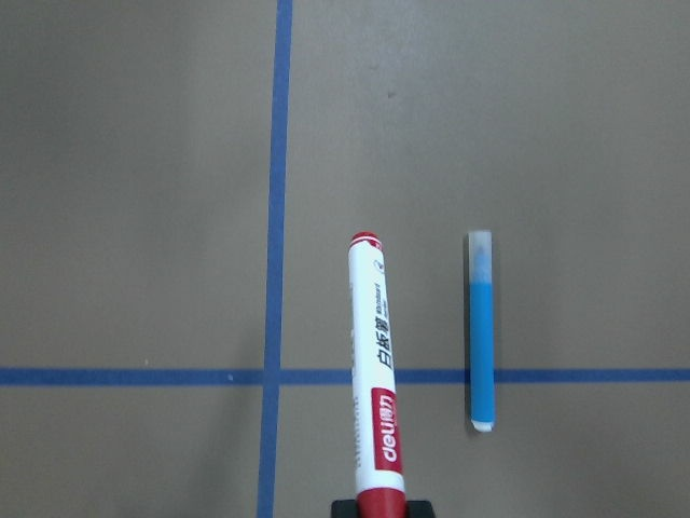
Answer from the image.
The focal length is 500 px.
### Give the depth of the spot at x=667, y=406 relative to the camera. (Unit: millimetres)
392

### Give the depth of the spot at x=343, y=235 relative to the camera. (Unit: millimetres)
330

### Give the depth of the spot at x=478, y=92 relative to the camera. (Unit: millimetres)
359

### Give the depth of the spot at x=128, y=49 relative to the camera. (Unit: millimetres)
301

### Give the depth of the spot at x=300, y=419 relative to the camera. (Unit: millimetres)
318

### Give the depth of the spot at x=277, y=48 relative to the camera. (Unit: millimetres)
324

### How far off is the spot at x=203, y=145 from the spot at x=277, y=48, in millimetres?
81

